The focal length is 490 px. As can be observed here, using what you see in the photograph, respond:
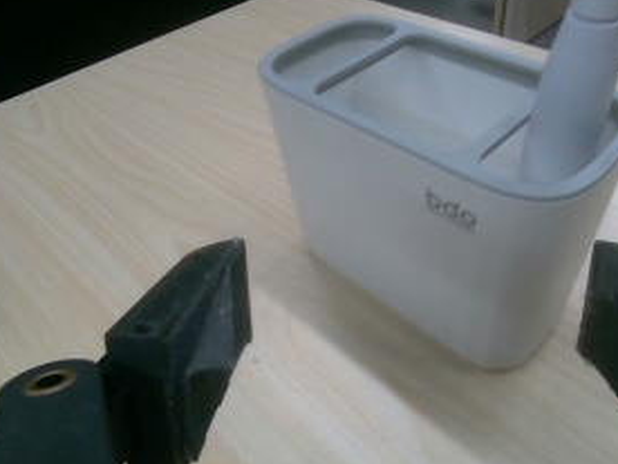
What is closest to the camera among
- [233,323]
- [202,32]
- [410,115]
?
[233,323]

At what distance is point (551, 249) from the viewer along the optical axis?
0.150 metres

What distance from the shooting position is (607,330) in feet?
0.275

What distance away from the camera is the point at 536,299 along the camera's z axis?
0.562 ft

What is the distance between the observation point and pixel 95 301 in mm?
287

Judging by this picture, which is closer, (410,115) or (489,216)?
(489,216)

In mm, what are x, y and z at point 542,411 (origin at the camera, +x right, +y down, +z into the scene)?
(102, 79, 201)

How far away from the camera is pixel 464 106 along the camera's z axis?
8.85 inches

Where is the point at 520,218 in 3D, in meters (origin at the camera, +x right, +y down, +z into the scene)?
(0.065, -0.004, 0.141)

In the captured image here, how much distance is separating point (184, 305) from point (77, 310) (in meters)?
0.237

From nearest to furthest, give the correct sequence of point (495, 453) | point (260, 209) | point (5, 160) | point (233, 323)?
point (233, 323) → point (495, 453) → point (260, 209) → point (5, 160)

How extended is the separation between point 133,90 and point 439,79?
319 millimetres

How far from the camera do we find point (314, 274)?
0.901 ft

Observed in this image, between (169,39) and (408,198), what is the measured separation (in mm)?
439

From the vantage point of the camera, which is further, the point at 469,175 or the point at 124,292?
the point at 124,292

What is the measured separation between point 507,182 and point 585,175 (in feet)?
0.078

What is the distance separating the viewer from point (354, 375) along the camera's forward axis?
0.228 metres

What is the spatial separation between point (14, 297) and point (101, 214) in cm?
7.1

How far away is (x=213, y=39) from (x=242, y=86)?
0.112 m

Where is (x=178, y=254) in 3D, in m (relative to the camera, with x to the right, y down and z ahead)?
(-0.077, 0.013, 0.302)

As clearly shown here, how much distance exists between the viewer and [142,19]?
989mm

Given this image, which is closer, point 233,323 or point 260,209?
point 233,323

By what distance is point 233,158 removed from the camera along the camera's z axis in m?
0.363
